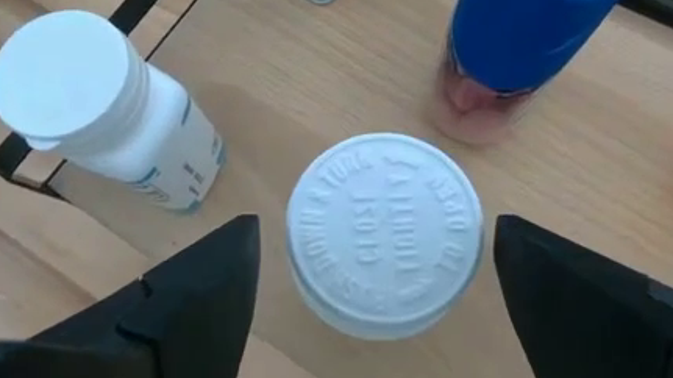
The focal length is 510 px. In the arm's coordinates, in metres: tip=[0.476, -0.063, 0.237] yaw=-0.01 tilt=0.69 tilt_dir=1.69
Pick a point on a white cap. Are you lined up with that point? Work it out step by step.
White cap: at (384, 236)
Going straight down, the gripper lands at: (383, 233)
Gap right in the picture: about 0.000 m
Gap up in the picture: about -0.001 m
Picture right, in the arm's axes = (cos(yaw), sin(yaw)) = (cos(-0.01), sin(-0.01)) = (1.000, -0.010)
Picture up, in the arm's axes = (-sin(yaw), cos(yaw)) = (0.010, 1.000)
Move = gap right * picture right + gap up * picture up = 0.000 * (1.000, -0.010) + (-0.001) * (0.010, 1.000) = (0.000, -0.001) m
Goal = tip + move = (0.476, -0.063) + (0.000, -0.001) = (0.476, -0.064) m
Length of the move = sqrt(0.000^2 + (-0.001)^2) = 0.001 m
Lined up (within 0.02 m)? 0.001 < 0.02, so yes
